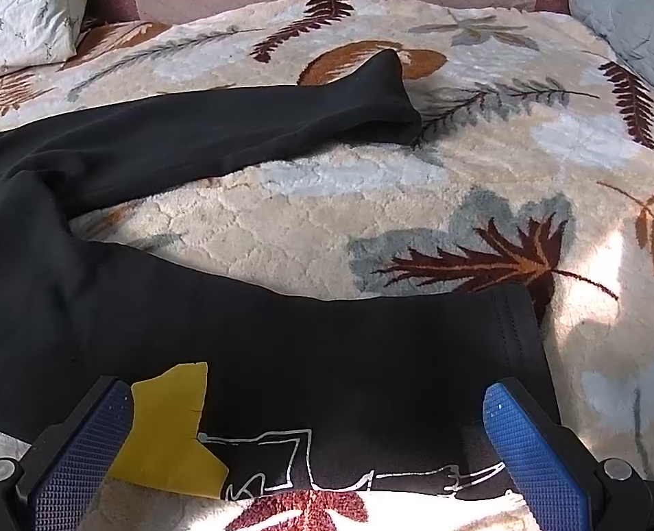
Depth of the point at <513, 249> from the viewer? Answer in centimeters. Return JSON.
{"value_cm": 22.9}
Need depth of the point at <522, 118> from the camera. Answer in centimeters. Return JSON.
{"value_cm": 31.2}
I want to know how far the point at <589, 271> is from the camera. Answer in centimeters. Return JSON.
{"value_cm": 21.2}
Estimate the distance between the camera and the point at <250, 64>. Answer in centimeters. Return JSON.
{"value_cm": 39.6}
